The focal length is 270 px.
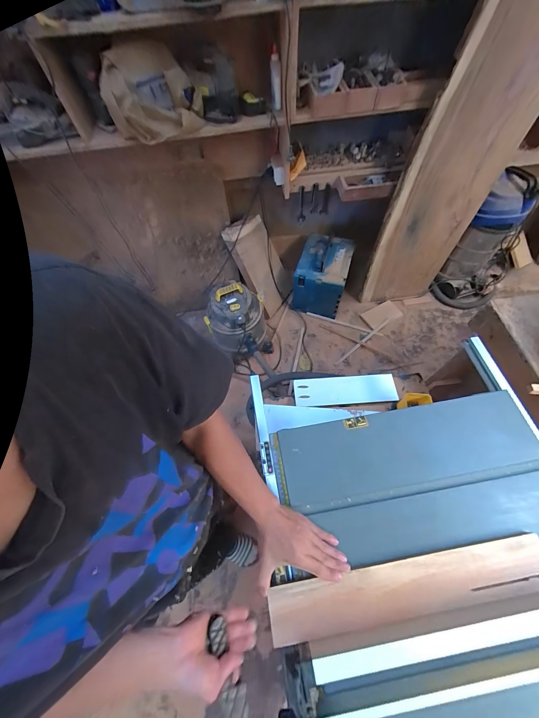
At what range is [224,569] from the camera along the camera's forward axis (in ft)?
4.150

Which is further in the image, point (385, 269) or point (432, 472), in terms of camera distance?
point (385, 269)

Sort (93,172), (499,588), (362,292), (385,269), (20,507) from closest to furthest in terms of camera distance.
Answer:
(20,507), (499,588), (93,172), (385,269), (362,292)

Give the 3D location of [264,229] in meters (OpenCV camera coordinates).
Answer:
(-0.030, -0.827, 1.748)

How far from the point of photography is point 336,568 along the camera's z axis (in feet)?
1.596

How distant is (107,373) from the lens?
0.737 ft

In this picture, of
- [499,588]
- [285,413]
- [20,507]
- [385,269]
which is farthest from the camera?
[385,269]

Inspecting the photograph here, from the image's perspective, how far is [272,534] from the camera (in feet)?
1.595

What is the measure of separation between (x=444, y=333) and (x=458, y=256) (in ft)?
1.818

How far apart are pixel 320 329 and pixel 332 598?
153.0cm

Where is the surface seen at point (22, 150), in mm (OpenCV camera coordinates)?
(-976, -823, 1084)

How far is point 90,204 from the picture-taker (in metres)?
1.339

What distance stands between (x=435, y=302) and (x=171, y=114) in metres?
1.940

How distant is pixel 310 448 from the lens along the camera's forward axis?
2.014ft

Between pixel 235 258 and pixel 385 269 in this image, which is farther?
pixel 385 269

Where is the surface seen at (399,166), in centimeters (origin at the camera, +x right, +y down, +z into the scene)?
(67.1, -99.3, 141.9)

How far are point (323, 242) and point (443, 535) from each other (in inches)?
67.36

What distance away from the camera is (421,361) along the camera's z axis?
5.712ft

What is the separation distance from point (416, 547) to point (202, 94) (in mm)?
1473

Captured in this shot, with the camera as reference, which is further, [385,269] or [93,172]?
[385,269]

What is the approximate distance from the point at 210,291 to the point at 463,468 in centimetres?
134.9

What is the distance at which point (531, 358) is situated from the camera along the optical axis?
0.728 metres

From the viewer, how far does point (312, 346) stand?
1.789 m
